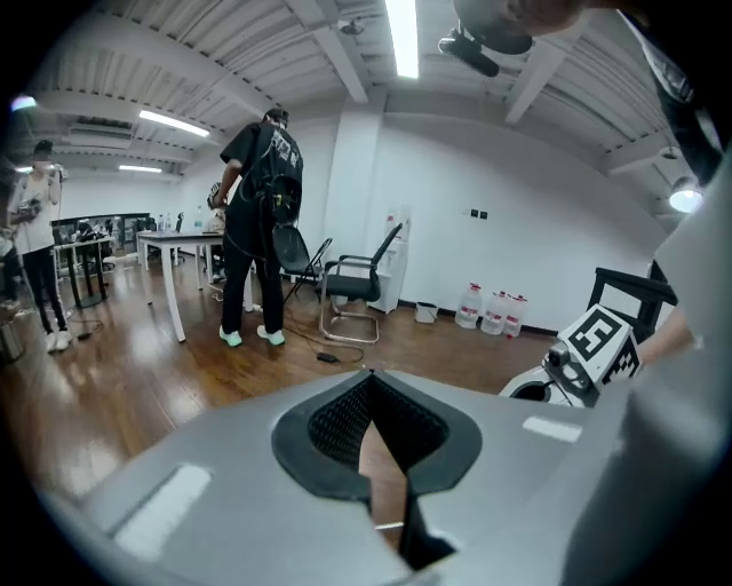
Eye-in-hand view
the point at column 507, row 179 z distance from camera (meters)	1.49
the point at column 297, row 319 z distance from camera (meters)	1.49
the point at column 305, row 379 z distance from camera (meters)	0.87
the point at column 472, row 144 z distance from camera (meters)	1.48
